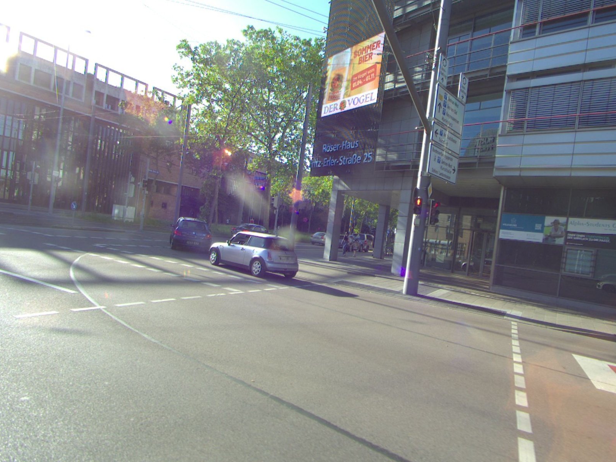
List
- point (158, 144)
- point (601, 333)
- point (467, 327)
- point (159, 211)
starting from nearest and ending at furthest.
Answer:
point (467, 327) → point (601, 333) → point (158, 144) → point (159, 211)

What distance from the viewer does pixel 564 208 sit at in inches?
540

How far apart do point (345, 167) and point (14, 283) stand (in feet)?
47.7

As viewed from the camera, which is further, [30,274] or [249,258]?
[249,258]

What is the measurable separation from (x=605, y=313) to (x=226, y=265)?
1355 centimetres

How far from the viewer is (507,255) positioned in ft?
49.2

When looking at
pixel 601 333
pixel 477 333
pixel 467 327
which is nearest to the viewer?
pixel 477 333

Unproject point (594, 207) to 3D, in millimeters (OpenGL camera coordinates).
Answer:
(10316, 824, -13065)

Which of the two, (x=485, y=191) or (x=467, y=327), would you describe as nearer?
(x=467, y=327)

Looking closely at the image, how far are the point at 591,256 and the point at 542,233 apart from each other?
5.86 feet

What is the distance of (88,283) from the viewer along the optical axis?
7919 mm

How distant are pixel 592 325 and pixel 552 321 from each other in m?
1.02

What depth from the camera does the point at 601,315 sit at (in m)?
11.8

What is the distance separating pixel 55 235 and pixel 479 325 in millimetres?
16600

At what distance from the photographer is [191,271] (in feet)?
38.9

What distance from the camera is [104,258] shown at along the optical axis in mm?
11897

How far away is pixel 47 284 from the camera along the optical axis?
24.1 feet

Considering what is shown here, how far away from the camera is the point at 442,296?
41.8ft

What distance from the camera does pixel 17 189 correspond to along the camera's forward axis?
154 feet

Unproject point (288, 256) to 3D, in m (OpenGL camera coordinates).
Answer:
(-0.64, -0.82, -12.78)

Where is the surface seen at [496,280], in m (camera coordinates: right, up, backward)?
(7.79, -1.98, -15.22)

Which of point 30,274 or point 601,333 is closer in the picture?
point 30,274

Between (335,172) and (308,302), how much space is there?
1165 centimetres
